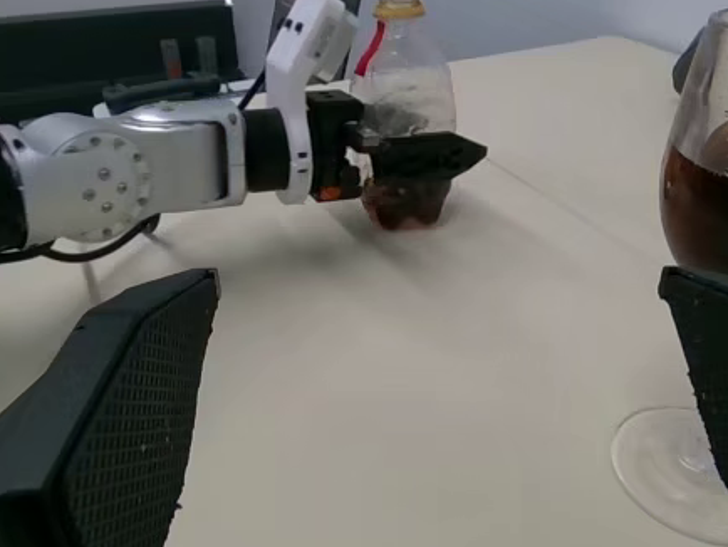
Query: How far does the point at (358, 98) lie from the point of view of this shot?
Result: approx. 43.0 cm
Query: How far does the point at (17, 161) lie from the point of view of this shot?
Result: approx. 31.3 cm
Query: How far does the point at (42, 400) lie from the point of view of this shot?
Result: approx. 6.6 cm
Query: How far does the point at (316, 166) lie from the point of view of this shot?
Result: approx. 41.9 cm
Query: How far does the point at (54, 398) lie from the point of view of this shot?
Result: approx. 6.6 cm
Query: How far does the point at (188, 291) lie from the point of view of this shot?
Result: approx. 9.1 cm
